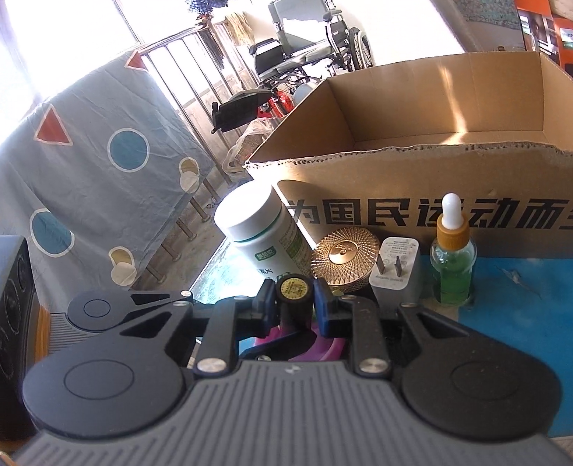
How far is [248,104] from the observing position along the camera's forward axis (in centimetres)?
110.4

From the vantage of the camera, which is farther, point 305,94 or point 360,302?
point 305,94

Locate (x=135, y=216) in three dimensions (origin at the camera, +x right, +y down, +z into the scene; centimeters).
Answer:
(-71.9, -7.2, 117.1)

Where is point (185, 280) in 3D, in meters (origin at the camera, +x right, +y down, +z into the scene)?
(-0.486, 0.231, 1.248)

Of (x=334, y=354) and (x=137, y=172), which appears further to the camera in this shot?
(x=137, y=172)

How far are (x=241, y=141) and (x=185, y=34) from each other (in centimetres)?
84.3

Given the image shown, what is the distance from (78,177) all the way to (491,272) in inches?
52.43

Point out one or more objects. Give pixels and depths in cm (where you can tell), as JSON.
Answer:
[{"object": "open cardboard box", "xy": [436, 180], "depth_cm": 16.0}, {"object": "purple dish", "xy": [322, 345], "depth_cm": 18.4}, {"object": "round gold tin", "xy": [342, 257], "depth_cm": 21.4}, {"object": "patterned grey cloth", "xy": [86, 172], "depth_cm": 95.8}, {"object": "green dropper bottle", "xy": [452, 261], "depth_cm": 15.0}, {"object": "wheelchair", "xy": [307, 51]}]

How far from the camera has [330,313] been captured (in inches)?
3.76

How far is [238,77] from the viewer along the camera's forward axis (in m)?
1.753

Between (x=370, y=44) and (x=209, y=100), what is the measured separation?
1.051 m

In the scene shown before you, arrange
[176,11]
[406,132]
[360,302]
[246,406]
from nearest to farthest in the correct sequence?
[246,406] < [360,302] < [406,132] < [176,11]

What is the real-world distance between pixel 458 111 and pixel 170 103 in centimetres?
143.4

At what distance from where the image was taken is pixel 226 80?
167.8 centimetres

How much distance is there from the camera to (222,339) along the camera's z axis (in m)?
0.069

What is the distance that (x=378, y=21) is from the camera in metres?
0.938

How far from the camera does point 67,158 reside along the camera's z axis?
0.874 meters

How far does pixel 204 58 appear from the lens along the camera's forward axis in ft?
4.970
